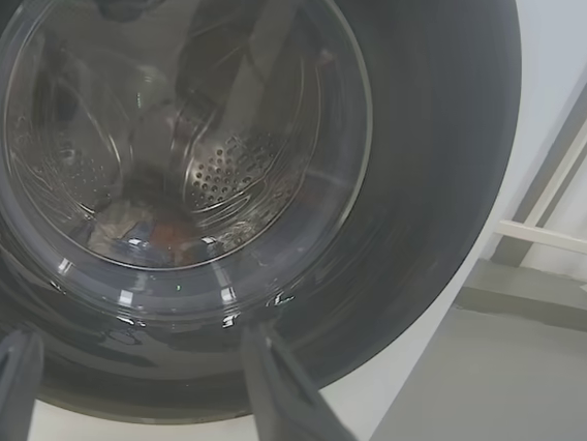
Measure the straight-line distance from the surface at [76, 157] to the clothes @ [157, 236]. (Unit: mm) Digits only. -> 96
hey which is further back, the surface at [305, 29] or the clothes @ [157, 236] -> clothes @ [157, 236]
Say which is nearer to the lens: the surface at [135, 174] or the surface at [74, 2]. -> surface at [74, 2]
Tell me the distance from the viewpoint to the surface at [514, 356]. (Unit: mm) Digits only. -> 1312
